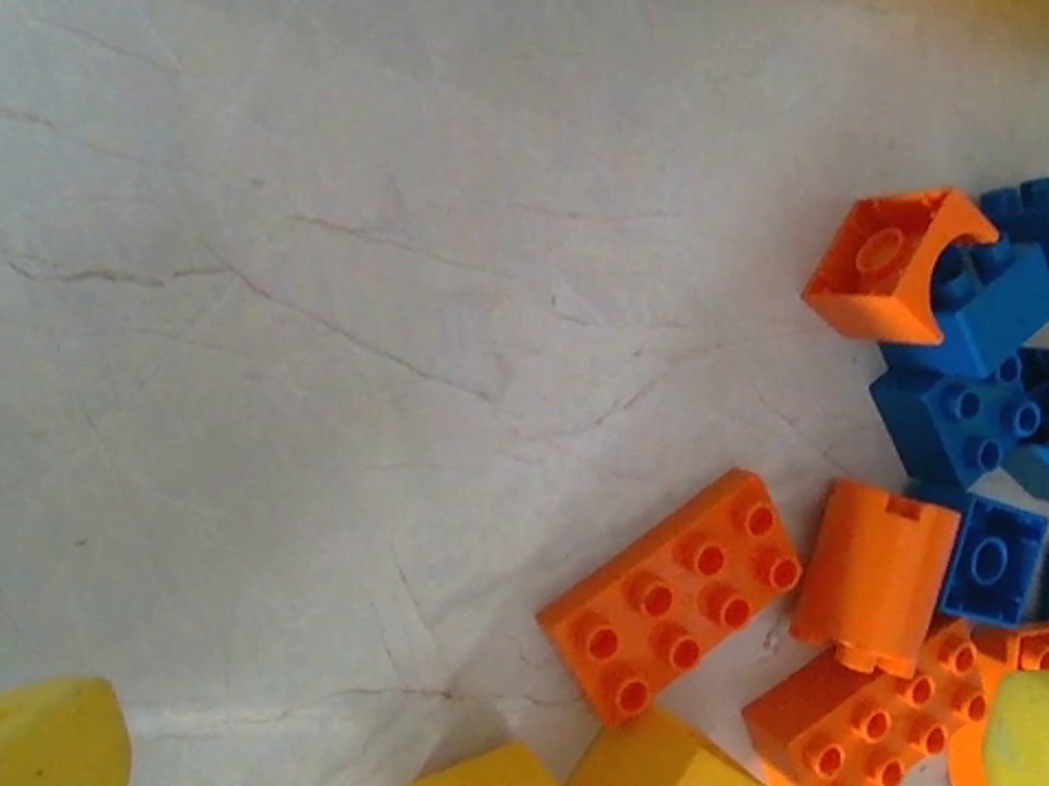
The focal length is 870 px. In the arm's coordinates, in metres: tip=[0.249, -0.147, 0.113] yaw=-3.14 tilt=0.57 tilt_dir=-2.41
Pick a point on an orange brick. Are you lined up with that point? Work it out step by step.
Orange brick: pixel (635, 626)
Going straight down, the gripper lands at: (349, 528)
Gap right in the image ≈ 0.063 m
Gap up in the image ≈ -0.028 m
Image right, in the arm's axes = (cos(yaw), sin(yaw)) = (cos(-3.14), sin(-3.14)) = (-1.000, -0.002)
Image up, in the arm's axes = (-sin(yaw), cos(yaw)) = (0.002, -1.000)
Move = gap right * image right + gap up * image up = 0.063 * (-1.000, -0.002) + (-0.028) * (0.002, -1.000) = (-0.063, 0.028) m
Goal = tip + move = (0.249, -0.147) + (-0.063, 0.028) = (0.186, -0.119) m
Distance to move = sqrt((-0.063)^2 + 0.028^2) = 0.069 m
Lined up (within 0.02 m)? 0.069 >= 0.02, so no
